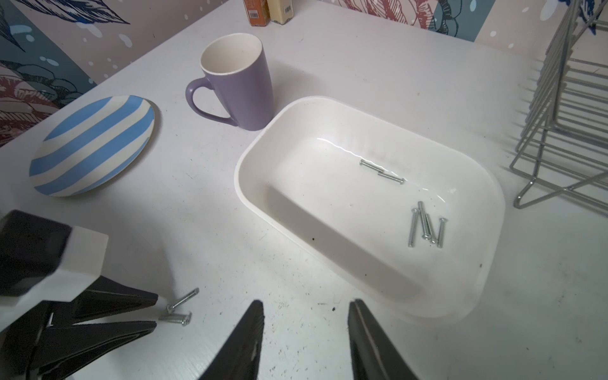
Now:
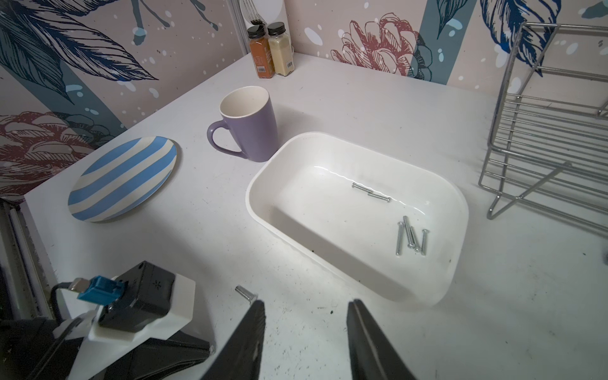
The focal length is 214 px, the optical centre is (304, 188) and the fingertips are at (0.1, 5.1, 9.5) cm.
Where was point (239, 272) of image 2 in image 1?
[229, 260]
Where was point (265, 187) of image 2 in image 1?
[258, 162]
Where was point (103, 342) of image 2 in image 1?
out of view
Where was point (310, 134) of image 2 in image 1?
[313, 98]
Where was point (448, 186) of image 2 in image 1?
[481, 172]
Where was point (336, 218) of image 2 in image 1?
[341, 201]
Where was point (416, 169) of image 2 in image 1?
[442, 149]
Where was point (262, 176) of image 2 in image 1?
[255, 149]
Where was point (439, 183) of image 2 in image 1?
[469, 167]
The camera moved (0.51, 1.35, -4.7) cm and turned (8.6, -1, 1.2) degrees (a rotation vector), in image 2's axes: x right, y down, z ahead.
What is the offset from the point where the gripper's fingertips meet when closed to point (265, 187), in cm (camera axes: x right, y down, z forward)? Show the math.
Same point in image 1: (258, 162)
Lens distortion: small
Corrected for the turn = (258, 162) rotated by (-8.6, 1, -1.2) degrees = (262, 195)
Parallax in y = 195 − 187 = 8 px, too small to triangulate
Estimated depth ≈ 31.7 cm
Right of the camera = (x − centre x) × depth / focal length = (265 − 304) × 31.7 / 214 = -5.8 cm
Down from the camera = (y − centre y) × depth / focal length = (187 − 188) × 31.7 / 214 = -0.1 cm
From the fingertips = (right, down, depth) − fingertips = (-5.8, -0.1, 31.7) − (0.1, 5.1, 9.5) = (-5.9, -5.2, 22.2) cm
Between the fingers? no
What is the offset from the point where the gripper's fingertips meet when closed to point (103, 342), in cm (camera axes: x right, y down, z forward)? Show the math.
Same point in image 1: out of view, so can't triangulate
Estimated depth ≈ 13.7 cm
Right of the camera ≈ -12.9 cm
Down from the camera ≈ 9.3 cm
From the fingertips = (right, down, depth) − fingertips = (-12.9, 9.3, 13.7) − (0.1, 5.1, 9.5) = (-13.0, 4.2, 4.2) cm
Between the fingers? no
